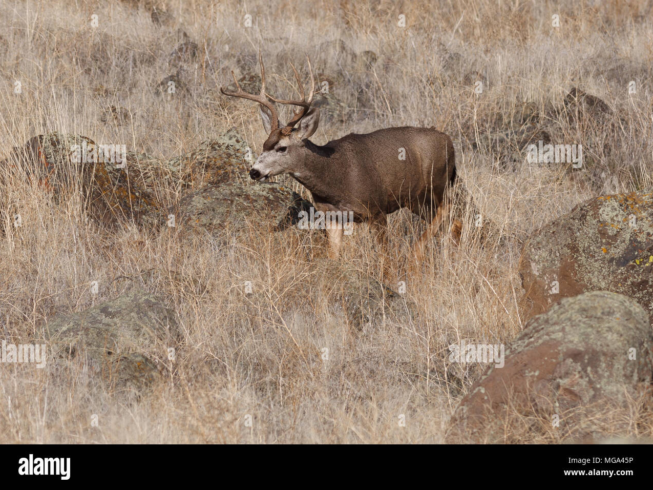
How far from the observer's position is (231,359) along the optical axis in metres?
10.3

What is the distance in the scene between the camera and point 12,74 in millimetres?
19217

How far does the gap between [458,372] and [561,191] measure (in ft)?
25.5

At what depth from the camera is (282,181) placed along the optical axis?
57.0 ft

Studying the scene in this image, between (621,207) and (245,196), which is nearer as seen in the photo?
(621,207)

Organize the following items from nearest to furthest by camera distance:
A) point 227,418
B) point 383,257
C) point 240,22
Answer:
point 227,418 → point 383,257 → point 240,22

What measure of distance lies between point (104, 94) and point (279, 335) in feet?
34.8

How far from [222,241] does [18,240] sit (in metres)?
1.79

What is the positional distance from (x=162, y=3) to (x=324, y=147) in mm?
14060

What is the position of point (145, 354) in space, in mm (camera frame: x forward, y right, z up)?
(10249, -1180, -714)

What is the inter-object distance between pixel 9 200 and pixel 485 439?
23.8ft

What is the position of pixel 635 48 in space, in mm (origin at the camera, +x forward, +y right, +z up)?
(25440, 5002, 3173)

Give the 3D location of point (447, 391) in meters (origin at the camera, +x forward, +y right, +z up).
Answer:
(9.66, 0.74, -0.90)

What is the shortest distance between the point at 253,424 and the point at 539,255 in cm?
344

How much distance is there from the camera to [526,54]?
24.6 metres

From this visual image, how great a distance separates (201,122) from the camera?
1997 cm

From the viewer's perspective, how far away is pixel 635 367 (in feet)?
26.7

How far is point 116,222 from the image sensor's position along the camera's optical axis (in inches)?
584

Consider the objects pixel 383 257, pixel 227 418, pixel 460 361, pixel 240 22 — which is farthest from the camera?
pixel 240 22

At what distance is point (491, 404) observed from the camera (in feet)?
27.0

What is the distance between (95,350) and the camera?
1007cm

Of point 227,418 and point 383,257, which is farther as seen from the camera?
point 383,257
